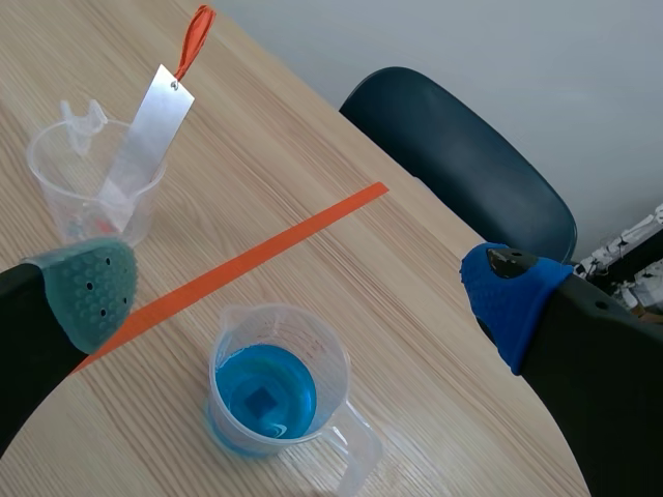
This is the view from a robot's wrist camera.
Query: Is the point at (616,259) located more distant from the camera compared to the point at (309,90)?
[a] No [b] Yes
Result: b
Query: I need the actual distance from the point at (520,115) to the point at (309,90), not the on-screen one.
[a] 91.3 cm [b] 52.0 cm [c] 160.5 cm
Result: a
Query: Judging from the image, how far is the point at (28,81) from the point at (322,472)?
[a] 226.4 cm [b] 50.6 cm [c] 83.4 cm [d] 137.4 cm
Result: b
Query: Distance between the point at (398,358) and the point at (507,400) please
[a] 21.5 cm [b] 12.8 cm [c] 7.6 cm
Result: b
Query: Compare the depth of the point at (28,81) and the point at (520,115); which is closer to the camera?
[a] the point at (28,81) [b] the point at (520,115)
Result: a
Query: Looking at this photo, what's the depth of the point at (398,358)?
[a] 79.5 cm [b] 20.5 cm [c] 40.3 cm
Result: c
